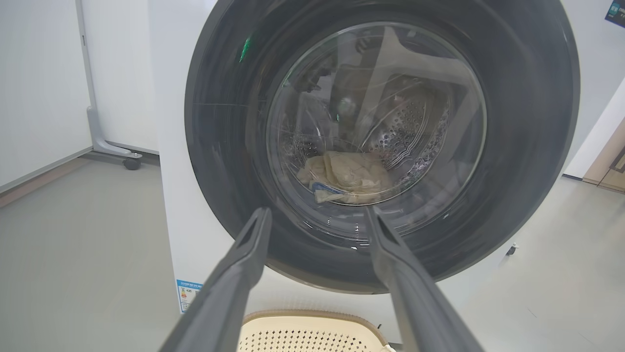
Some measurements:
**Pixel (254, 330) further away than pixel (60, 251)? (yes/no)**
no

**Q: distance between pixel (139, 246) and pixel (176, 181)? Answer in a sentence.**
I get 0.426 m.

**Estimate the true distance between pixel (110, 273) and pixel (70, 149). Answer in a sentence.**
I get 0.594 m.

**How far is pixel (90, 250) located from pixel (254, 330)? Tell me briefly.**
Around 0.496 m, point to point.

**Guess how far pixel (90, 250) is from the lens. Answer in a sentence.**
I'd say 0.565 m.

**From the camera's point of view, which is nearer: pixel (176, 181) or pixel (70, 149)? Answer in a sentence.**
The closer one is pixel (176, 181).

